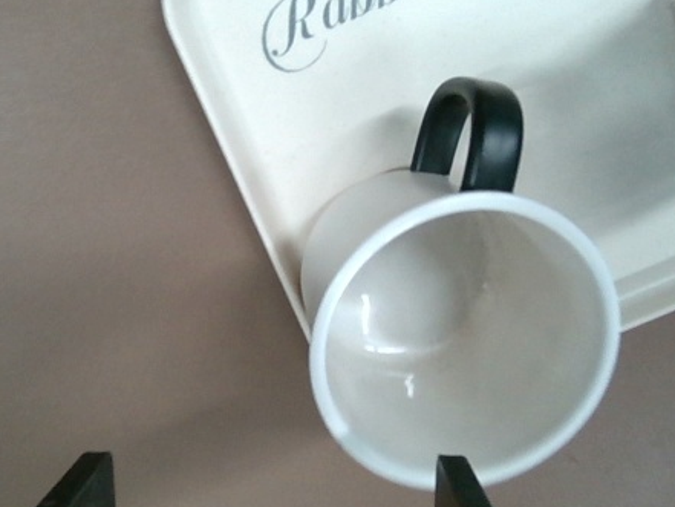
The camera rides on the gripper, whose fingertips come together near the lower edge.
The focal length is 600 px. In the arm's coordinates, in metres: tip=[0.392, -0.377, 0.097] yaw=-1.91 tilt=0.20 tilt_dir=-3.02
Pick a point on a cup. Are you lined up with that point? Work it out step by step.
Cup: pixel (464, 307)
Going straight down, the gripper lands at: (266, 346)
Gap right in the image ≈ 0.089 m
Gap up in the image ≈ 0.015 m
Image right, in the arm's axes = (cos(yaw), sin(yaw)) = (cos(-1.91), sin(-1.91)) = (-0.333, -0.943)
Image up, in the arm's axes = (-sin(yaw), cos(yaw)) = (0.943, -0.333)
Move = gap right × image right + gap up × image up = 0.089 × (-0.333, -0.943) + 0.015 × (0.943, -0.333) = (-0.015, -0.089) m
New position = tip + move = (0.392, -0.377) + (-0.015, -0.089) = (0.377, -0.466) m
Distance to move = √((-0.015)² + (-0.089)²) = 0.090 m
Lined up (within 0.02 m)? 0.090 ≥ 0.02, so no
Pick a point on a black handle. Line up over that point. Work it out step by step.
Black handle: pixel (498, 121)
Going straight down, the gripper lands at: (266, 346)
Gap right in the image ≈ 0.069 m
Gap up in the image ≈ 0.098 m
Image right, in the arm's axes = (cos(yaw), sin(yaw)) = (cos(-1.91), sin(-1.91)) = (-0.333, -0.943)
Image up, in the arm's axes = (-sin(yaw), cos(yaw)) = (0.943, -0.333)
Move = gap right × image right + gap up × image up = 0.069 × (-0.333, -0.943) + 0.098 × (0.943, -0.333) = (0.069, -0.098) m
New position = tip + move = (0.392, -0.377) + (0.069, -0.098) = (0.461, -0.475) m
Distance to move = √(0.069² + (-0.098)²) = 0.120 m
Lined up already (within 0.02 m)? 0.120 ≥ 0.02, so no
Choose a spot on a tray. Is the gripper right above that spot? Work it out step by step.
Tray: pixel (322, 11)
Going straight down, the gripper lands at: (266, 346)
Gap right in the image ≈ 0.027 m
Gap up in the image ≈ 0.138 m
Image right, in the arm's axes = (cos(yaw), sin(yaw)) = (cos(-1.91), sin(-1.91)) = (-0.333, -0.943)
Image up, in the arm's axes = (-sin(yaw), cos(yaw)) = (0.943, -0.333)
Move = gap right × image right + gap up × image up = 0.027 × (-0.333, -0.943) + 0.138 × (0.943, -0.333) = (0.121, -0.071) m
New position = tip + move = (0.392, -0.377) + (0.121, -0.071) = (0.513, -0.448) m
Distance to move = √(0.121² + (-0.071)²) = 0.140 m
Lined up (within 0.02 m)? 0.140 ≥ 0.02, so no
